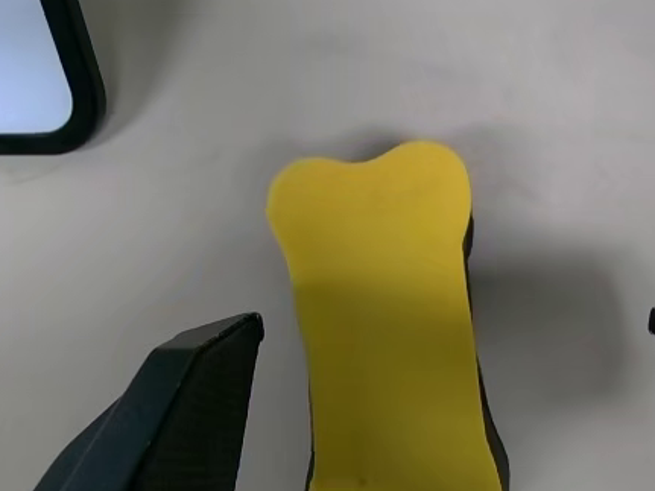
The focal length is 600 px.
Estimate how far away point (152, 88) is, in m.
0.13
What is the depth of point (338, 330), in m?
0.10
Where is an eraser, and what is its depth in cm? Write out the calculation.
Position in the image: (383, 348)
Opposite edges: (308, 366), (474, 346)
Span in pixels = √((474 − 308)² + (366 − 346)²) = 167 px
Physical span ≈ 2.9 cm
Distance from the camera = focal length × physical span ÷ span in pixels = 600 × 2.9 ÷ 167 = 10.4 cm
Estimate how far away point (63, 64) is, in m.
0.11
